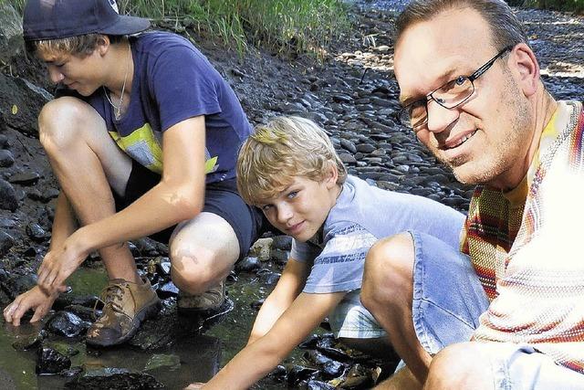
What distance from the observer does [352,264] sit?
8.63 ft

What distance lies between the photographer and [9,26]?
505cm

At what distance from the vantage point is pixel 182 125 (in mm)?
2955

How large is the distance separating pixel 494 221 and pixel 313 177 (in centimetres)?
68

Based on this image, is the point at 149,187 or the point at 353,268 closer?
the point at 353,268

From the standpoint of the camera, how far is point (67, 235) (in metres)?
3.43

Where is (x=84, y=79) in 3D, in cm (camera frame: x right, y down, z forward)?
(-75, -42, 311)

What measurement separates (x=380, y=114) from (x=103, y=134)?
15.3ft

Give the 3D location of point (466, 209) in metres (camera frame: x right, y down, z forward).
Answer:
(0.98, 0.08, 4.84)

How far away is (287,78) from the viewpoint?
8.20m

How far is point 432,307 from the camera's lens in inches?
86.4

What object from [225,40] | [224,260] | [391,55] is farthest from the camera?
[391,55]

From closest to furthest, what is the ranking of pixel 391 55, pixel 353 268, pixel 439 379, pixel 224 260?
pixel 439 379 < pixel 353 268 < pixel 224 260 < pixel 391 55

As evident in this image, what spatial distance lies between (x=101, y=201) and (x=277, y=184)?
0.93 meters

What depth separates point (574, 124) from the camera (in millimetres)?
1850

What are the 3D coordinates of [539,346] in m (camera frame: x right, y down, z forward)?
(0.51, 0.31, 1.77)

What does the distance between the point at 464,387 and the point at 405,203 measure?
1150mm

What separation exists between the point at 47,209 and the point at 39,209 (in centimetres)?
6

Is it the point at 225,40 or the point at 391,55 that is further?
the point at 391,55

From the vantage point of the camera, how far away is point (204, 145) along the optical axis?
9.98ft

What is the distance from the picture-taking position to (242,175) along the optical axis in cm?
277

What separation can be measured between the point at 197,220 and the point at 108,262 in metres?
0.44
